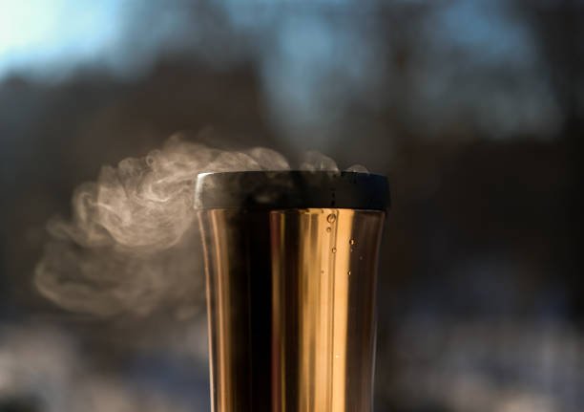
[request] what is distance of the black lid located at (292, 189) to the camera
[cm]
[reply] 35.5 centimetres
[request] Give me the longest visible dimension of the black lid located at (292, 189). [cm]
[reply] 8.2 centimetres
